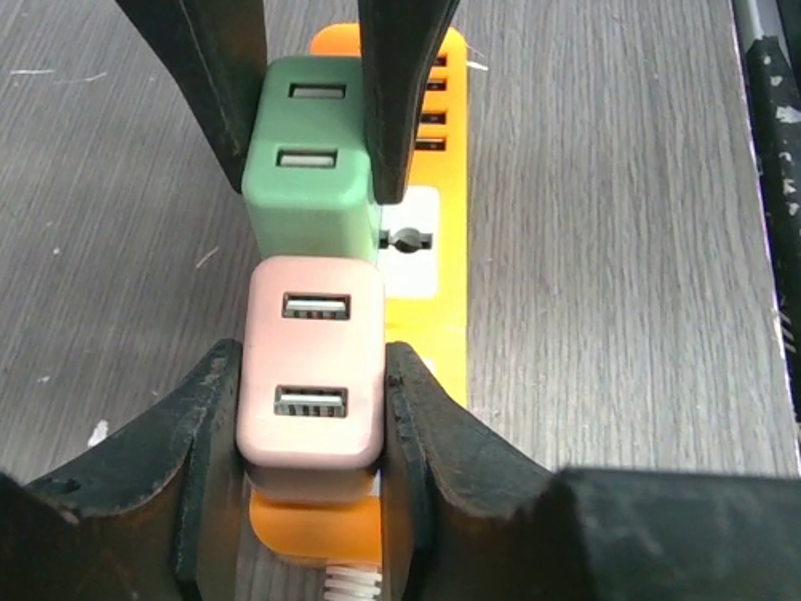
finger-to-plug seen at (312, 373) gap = 2.9 cm
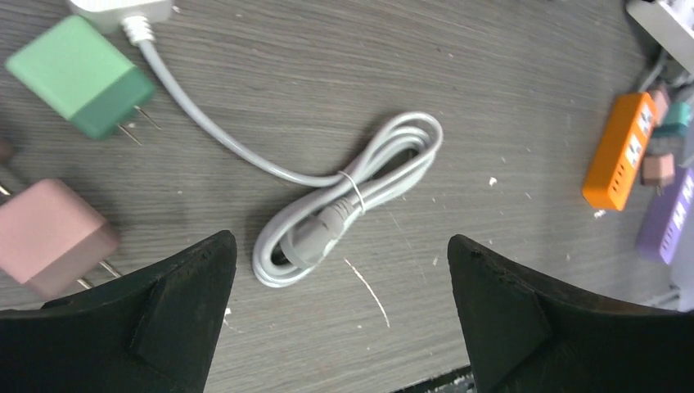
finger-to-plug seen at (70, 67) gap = 14.8 cm
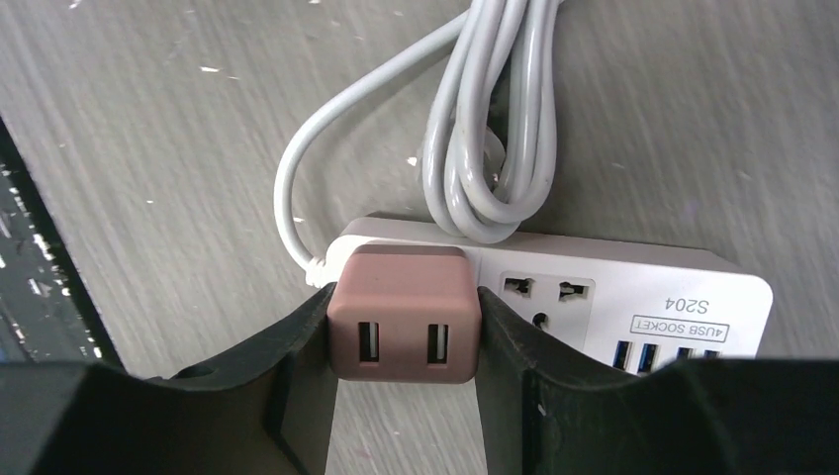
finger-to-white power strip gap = 8.6 cm
